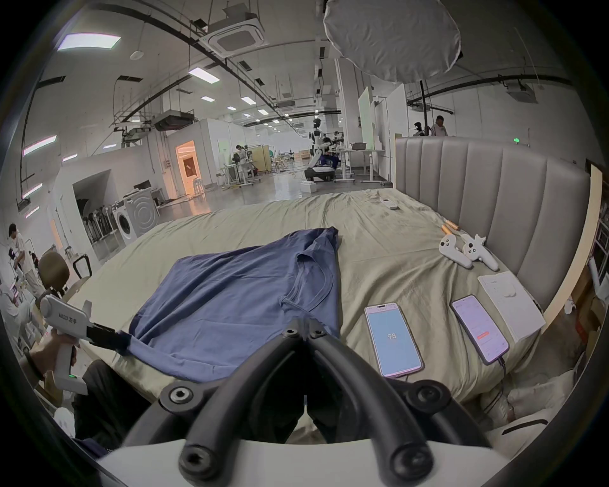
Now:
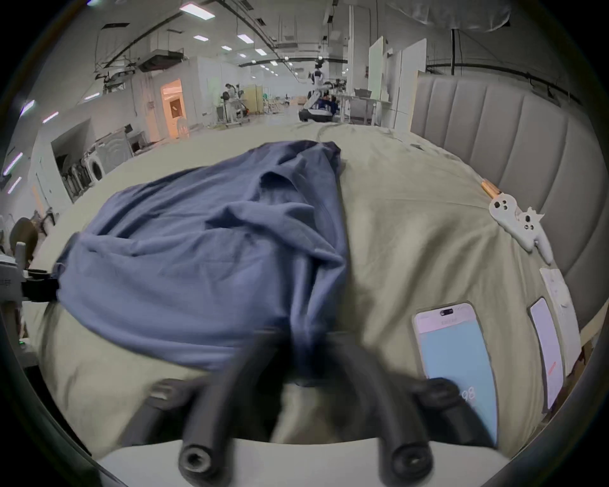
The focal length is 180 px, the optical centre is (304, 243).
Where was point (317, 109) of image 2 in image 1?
[320, 166]
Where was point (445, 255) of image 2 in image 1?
[388, 284]
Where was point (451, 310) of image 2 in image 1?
[384, 305]
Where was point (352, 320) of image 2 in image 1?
[341, 311]
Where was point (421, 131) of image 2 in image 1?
[402, 186]
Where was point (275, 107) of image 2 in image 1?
[281, 164]
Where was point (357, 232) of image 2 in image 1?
[345, 280]
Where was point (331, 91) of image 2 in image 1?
[331, 147]
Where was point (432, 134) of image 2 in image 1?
[410, 188]
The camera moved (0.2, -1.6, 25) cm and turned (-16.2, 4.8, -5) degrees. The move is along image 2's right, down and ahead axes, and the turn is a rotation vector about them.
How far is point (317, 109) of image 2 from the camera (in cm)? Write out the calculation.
In image 1: (320, 166)
Lens distortion: too large to triangulate
Estimated depth ≈ 318.8 cm
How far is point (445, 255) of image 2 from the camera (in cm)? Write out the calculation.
In image 1: (388, 284)
Lens distortion: too large to triangulate
Estimated depth ≈ 15.6 cm
